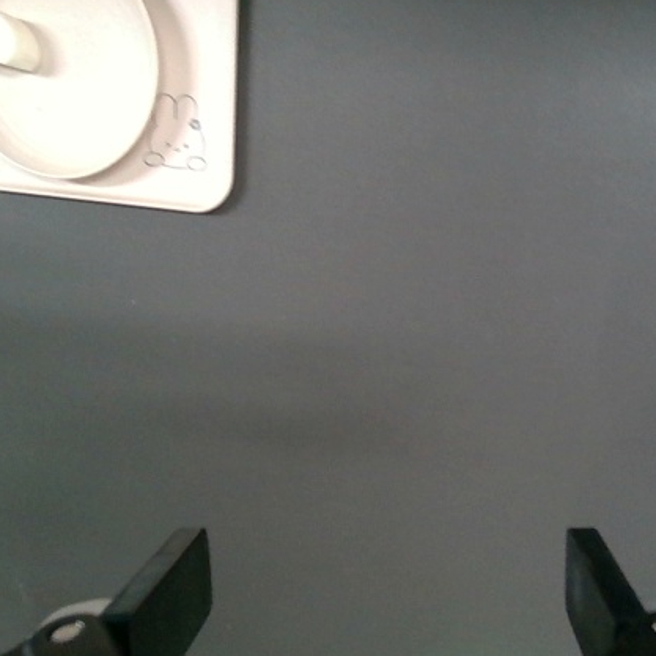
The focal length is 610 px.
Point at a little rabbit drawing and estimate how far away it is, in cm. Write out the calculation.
Location: (176, 137)
Edge pixels: (175, 167), (182, 95)
Apparent size = √((182 − 175)² + (167 − 95)²) = 72 px
Physical size ≈ 6.2 cm
Distance = focal length × physical size ÷ apparent size = 610 × 6.2 ÷ 72 = 52.5 cm
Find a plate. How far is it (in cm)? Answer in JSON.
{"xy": [63, 120], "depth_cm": 54.5}
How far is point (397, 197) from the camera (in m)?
0.52
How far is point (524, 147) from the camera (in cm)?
49.6
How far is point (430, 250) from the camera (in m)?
0.53
